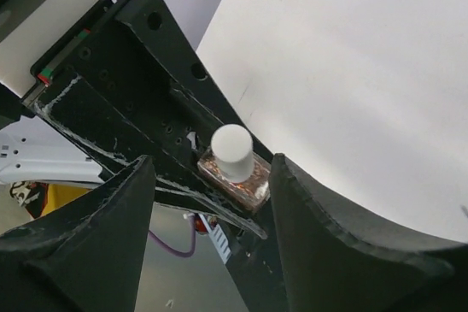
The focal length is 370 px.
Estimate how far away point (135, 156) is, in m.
0.17
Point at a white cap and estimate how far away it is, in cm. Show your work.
Pixel: (232, 143)
Edges: (213, 155), (252, 152)
Size in pixels = sqrt((252 - 213)^2 + (155 - 152)^2) = 39 px
True size ≈ 1.4 cm
Distance = focal length * true size / size in pixels = 370 * 1.4 / 39 = 13.3 cm
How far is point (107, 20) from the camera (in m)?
0.16
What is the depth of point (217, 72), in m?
0.67
